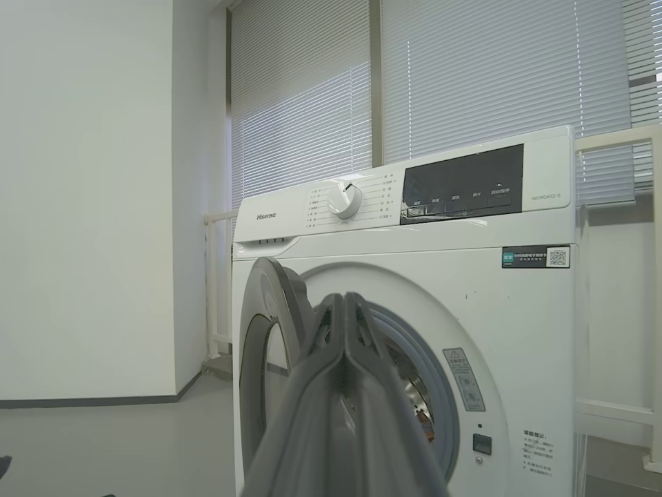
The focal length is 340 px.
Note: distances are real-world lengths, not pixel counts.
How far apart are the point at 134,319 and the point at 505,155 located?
1.672m

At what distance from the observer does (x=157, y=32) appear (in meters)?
1.572

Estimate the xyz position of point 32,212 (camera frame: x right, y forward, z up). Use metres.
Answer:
(-1.297, 1.457, 0.155)

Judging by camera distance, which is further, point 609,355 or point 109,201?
point 109,201

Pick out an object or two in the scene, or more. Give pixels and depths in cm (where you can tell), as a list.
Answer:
- white railing [657,345]: 83.7 cm
- door [267,331]
- white wall [29,206]: 145.1 cm

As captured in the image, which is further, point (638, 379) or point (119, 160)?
point (119, 160)

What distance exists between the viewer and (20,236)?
4.749 ft

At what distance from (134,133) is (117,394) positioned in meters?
1.188

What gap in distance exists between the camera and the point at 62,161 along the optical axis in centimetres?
148.5

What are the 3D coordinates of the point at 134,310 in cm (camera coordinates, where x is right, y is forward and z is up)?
(-90.1, 156.8, -29.0)

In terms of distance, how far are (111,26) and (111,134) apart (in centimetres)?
49.7

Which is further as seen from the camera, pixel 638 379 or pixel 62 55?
pixel 62 55

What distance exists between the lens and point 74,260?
5.014 feet

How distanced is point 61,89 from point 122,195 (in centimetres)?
53.9

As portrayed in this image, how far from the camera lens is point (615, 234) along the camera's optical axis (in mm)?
895

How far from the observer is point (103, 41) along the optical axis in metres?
1.520

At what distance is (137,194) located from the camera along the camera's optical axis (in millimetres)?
1551

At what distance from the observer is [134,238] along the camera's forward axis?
1.558 m
